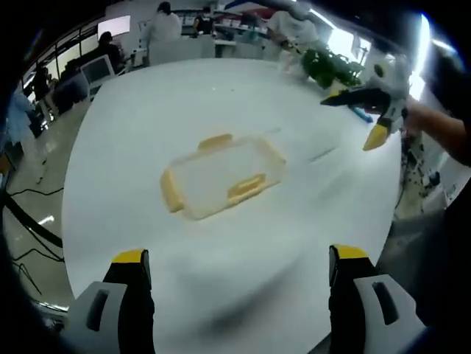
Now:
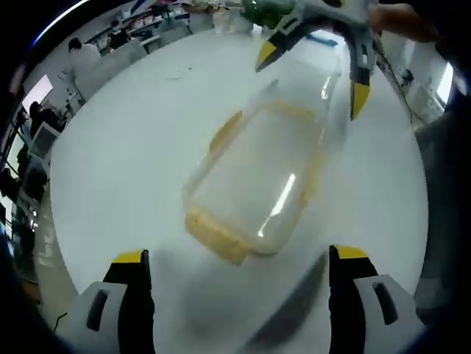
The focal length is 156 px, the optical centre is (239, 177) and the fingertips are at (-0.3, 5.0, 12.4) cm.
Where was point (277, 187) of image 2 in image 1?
[220, 187]
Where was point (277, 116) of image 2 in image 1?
[257, 151]
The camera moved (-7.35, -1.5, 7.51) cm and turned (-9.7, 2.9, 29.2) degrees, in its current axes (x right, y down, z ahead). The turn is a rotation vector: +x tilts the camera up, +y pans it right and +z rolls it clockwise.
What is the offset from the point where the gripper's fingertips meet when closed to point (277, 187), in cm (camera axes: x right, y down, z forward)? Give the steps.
In image 1: (220, 187)
Lens distortion: small
Corrected for the turn = (220, 187) rotated by (9.7, -2.9, -29.2) degrees = (213, 172)
Disparity in x = 213 - 277 = -64 px
Pixels from centre = 213 - 239 = -26 px
Depth = (focal length * move right - pixels from centre * move ahead) / disparity = (156 * (-7.35) - (-26) * 7.51) / (-64) = (-1146.6 - (-195.26)) / (-64) = -951.34 / (-64) = 14.9 cm
Right of the camera = (x - centre x) * depth / focal length = (277 - 239) * 14.9 / 156 = 3.6 cm
Down from the camera = (y - centre y) * depth / focal length = (187 - 177) * 14.9 / 156 = 1.0 cm
Offset = (right, down, depth) - fingertips = (3.6, 1.0, 14.9) - (-0.3, 5.0, 12.4) = (3.9, -4.0, 2.5) cm
Between the fingers? no
